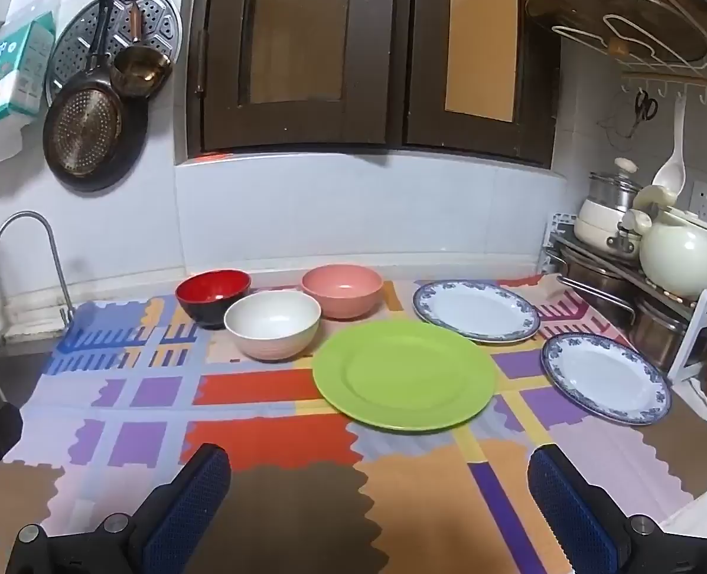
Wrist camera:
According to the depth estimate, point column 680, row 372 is 373 millimeters from the camera.
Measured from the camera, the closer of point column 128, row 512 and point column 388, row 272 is point column 128, row 512.
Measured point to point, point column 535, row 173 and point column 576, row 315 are 296 millimeters apart.
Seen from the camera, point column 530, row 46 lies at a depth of 595 millimeters.
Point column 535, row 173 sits 651 millimeters from the camera.
